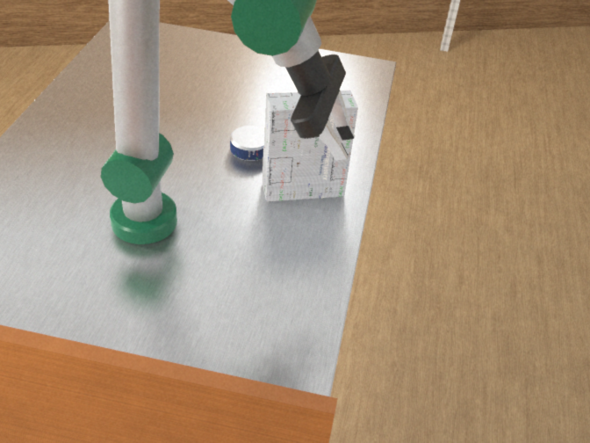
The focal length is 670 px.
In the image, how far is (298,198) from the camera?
130.8 cm

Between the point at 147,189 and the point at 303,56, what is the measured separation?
0.377m

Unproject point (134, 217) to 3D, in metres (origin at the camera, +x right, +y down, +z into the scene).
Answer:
(-0.280, -0.007, 1.180)

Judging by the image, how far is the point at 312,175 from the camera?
1275 millimetres

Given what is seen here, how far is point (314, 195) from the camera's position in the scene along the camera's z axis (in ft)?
4.300

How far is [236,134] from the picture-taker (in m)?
1.395

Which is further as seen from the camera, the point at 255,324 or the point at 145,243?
the point at 145,243

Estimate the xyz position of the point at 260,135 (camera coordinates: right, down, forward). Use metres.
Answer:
(-0.072, -0.178, 1.398)

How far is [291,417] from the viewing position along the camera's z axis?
0.745 m

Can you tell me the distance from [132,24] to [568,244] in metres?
2.075

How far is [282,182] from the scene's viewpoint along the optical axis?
4.177ft

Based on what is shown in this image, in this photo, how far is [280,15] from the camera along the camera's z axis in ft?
2.682

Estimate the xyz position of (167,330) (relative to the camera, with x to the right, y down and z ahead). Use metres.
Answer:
(-0.200, 0.171, 1.058)

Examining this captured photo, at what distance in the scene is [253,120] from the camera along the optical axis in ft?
4.914

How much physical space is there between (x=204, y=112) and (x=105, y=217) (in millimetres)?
385

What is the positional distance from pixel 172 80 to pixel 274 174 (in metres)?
0.490

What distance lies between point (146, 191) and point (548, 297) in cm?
169.0

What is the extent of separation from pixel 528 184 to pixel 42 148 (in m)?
2.056

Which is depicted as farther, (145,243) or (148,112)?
(145,243)

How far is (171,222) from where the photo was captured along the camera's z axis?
1.200 metres
